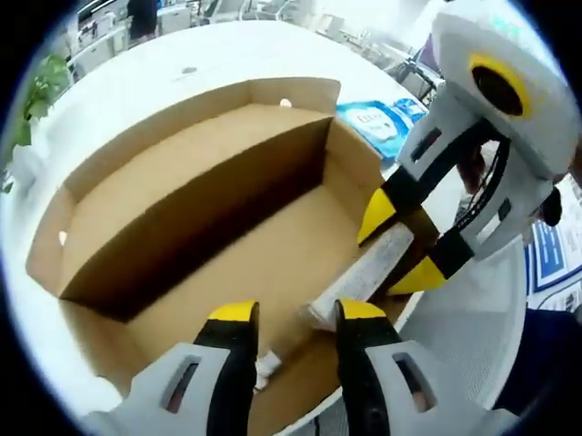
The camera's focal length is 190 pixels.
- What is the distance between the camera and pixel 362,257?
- 14.5 centimeters
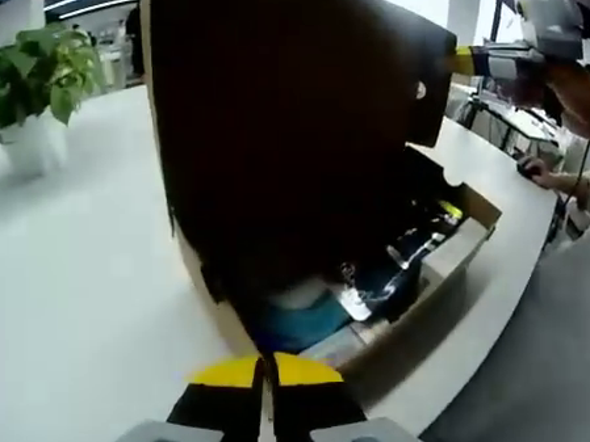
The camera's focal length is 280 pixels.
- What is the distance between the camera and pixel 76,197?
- 32.6 centimeters
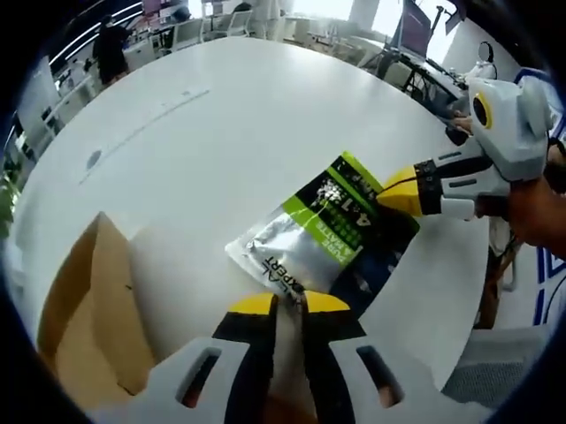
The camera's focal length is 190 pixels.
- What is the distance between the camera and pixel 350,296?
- 13.6 centimeters
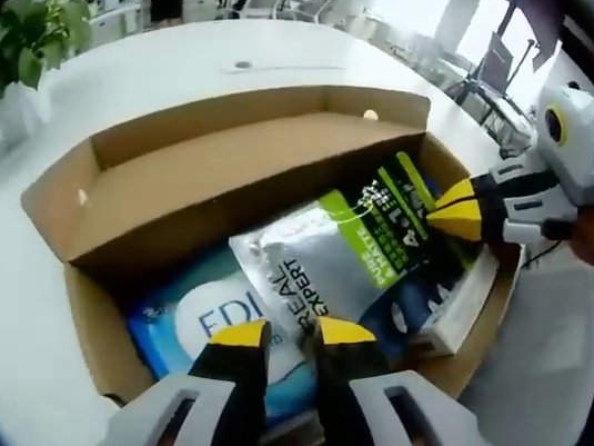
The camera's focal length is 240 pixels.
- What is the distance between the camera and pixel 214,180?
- 11.9 centimeters
